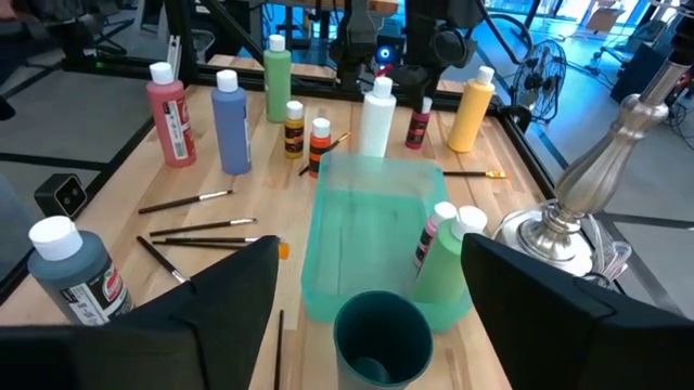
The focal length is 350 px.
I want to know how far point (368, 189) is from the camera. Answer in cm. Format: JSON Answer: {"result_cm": 58}
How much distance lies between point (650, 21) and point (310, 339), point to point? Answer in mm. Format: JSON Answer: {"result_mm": 5039}
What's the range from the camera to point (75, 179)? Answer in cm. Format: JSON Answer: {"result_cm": 46}
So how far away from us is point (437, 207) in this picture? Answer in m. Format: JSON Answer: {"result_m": 0.42}
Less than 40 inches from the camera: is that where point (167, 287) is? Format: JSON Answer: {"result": true}
